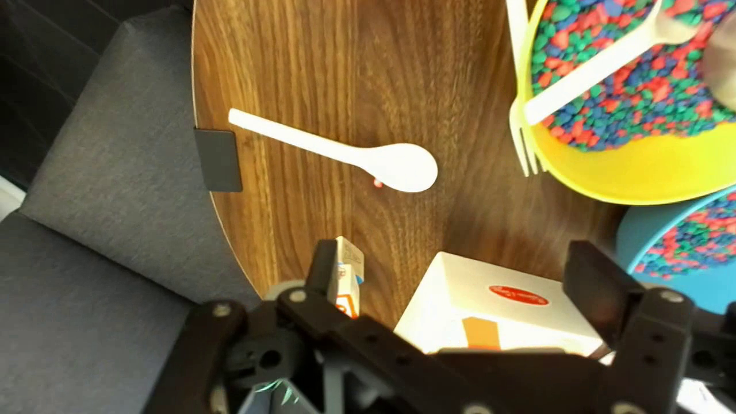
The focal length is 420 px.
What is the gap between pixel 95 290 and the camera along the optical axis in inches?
46.55

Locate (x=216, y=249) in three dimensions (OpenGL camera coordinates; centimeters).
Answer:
(-45.3, -12.1, -123.5)

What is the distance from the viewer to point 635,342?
0.089 metres

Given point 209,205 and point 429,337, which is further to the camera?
point 209,205

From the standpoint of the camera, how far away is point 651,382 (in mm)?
76

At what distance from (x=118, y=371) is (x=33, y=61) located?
91.3 centimetres

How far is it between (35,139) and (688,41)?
5.527ft

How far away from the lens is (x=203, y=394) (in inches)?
3.15

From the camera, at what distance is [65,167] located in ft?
3.540

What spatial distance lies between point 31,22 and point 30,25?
0.011 metres

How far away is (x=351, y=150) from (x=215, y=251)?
3.473 ft

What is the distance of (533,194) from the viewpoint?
325 mm

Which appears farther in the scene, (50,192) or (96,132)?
(50,192)

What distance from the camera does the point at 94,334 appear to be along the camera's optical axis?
1.130m

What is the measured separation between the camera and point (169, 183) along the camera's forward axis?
1108mm

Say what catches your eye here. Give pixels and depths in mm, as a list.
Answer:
- white utensil (598, 69): 185 mm
- spoon (351, 154): 291 mm

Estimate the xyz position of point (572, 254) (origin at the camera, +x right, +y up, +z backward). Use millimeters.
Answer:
(73, -17, -153)

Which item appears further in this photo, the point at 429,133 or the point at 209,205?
the point at 209,205
